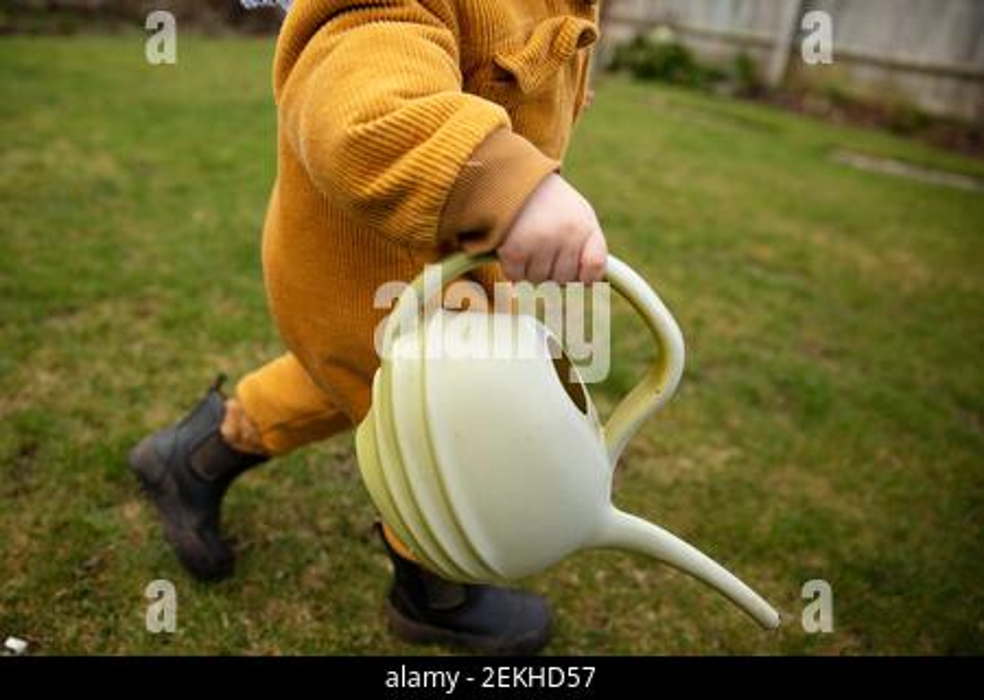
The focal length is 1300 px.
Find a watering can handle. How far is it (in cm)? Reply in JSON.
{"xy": [626, 289], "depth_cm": 78.3}
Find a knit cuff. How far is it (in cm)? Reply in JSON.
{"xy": [493, 191], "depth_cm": 74.0}
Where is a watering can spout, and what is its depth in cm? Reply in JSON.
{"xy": [685, 563], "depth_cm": 88.9}
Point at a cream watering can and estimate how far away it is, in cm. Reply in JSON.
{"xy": [514, 442], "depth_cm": 78.6}
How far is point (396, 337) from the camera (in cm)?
79.8
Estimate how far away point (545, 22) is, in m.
0.884
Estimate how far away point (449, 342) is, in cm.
78.4
